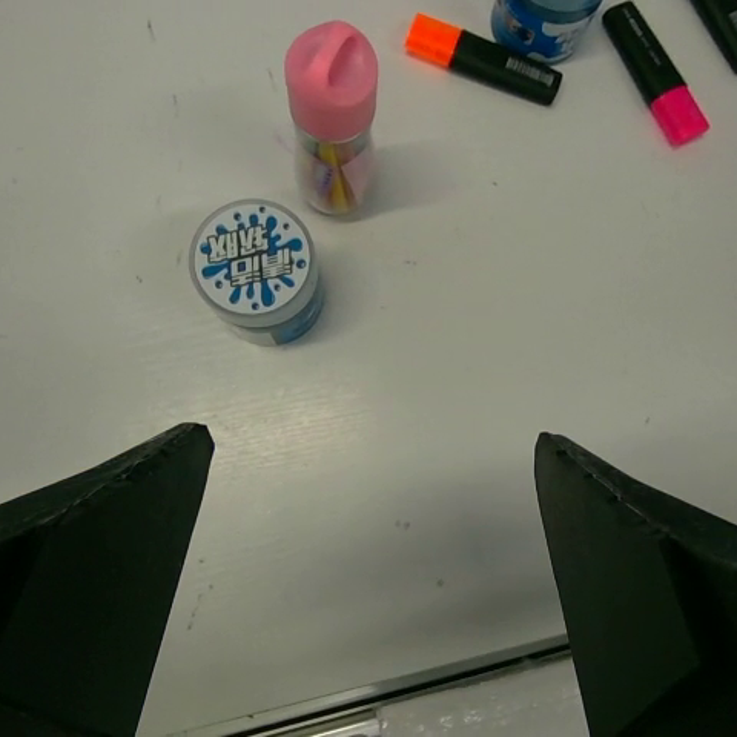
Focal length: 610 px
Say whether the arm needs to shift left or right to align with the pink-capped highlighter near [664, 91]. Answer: Right
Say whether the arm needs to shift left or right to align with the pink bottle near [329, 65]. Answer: Left
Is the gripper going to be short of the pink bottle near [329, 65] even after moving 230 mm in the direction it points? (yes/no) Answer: No
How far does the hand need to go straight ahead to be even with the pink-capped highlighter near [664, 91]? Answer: 31 cm
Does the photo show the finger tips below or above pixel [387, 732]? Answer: Above
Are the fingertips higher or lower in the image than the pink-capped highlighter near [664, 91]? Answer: Lower
